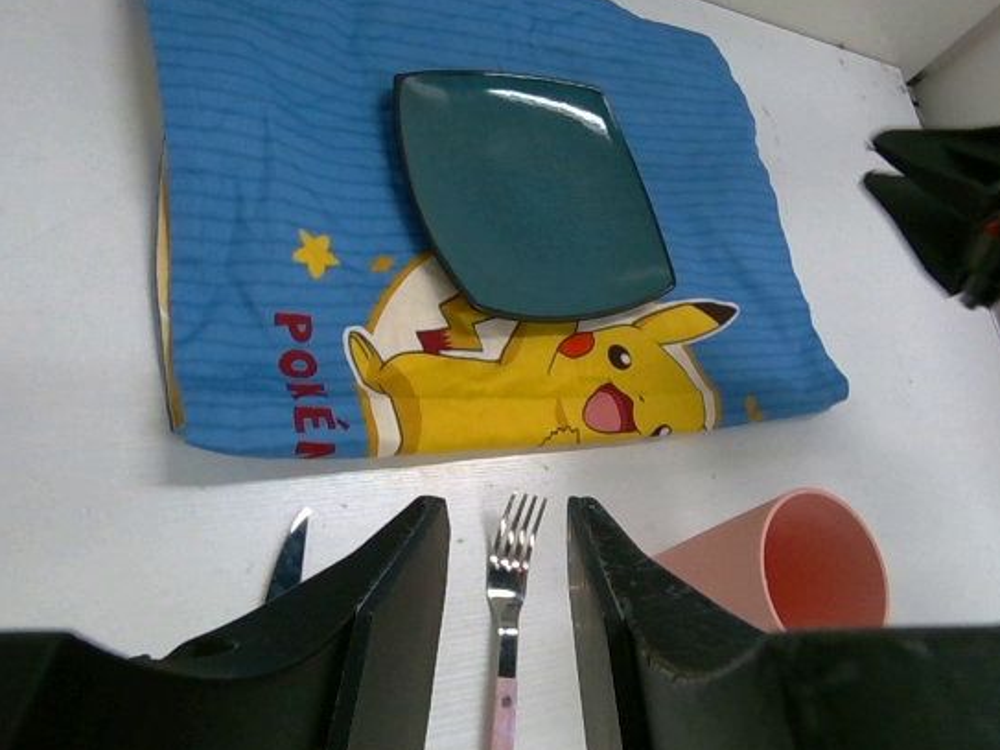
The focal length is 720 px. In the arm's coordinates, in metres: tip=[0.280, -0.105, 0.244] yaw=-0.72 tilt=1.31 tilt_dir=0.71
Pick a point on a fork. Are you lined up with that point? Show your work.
Fork: at (512, 544)
Where the gripper would land if lowered vertically: (297, 633)
Gap right in the image ~ 0.113 m
Gap up in the image ~ 0.054 m
Image right, in the arm's axes = (cos(yaw), sin(yaw)) = (cos(-0.72), sin(-0.72)) = (0.752, -0.659)
Image up, in the arm's axes = (-sin(yaw), cos(yaw)) = (0.659, 0.752)
Move = gap right * image right + gap up * image up = 0.113 * (0.752, -0.659) + 0.054 * (0.659, 0.752) = (0.121, -0.034) m
Goal = tip + move = (0.280, -0.105) + (0.121, -0.034) = (0.401, -0.139) m
Distance to move = sqrt(0.121**2 + (-0.034)**2) = 0.126 m
Lined up (within 0.02 m)? 0.126 >= 0.02, so no
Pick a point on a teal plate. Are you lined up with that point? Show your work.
Teal plate: at (523, 179)
Where the gripper would land if lowered vertically: (297, 633)
Gap right in the image ~ 0.108 m
Gap up in the image ~ 0.293 m
Image right, in the arm's axes = (cos(yaw), sin(yaw)) = (cos(-0.72), sin(-0.72)) = (0.752, -0.659)
Image up, in the arm's axes = (-sin(yaw), cos(yaw)) = (0.659, 0.752)
Move = gap right * image right + gap up * image up = 0.108 * (0.752, -0.659) + 0.293 * (0.659, 0.752) = (0.274, 0.149) m
Goal = tip + move = (0.280, -0.105) + (0.274, 0.149) = (0.554, 0.044) m
Distance to move = sqrt(0.274**2 + 0.149**2) = 0.312 m
Lined up (within 0.02 m)? 0.312 >= 0.02, so no
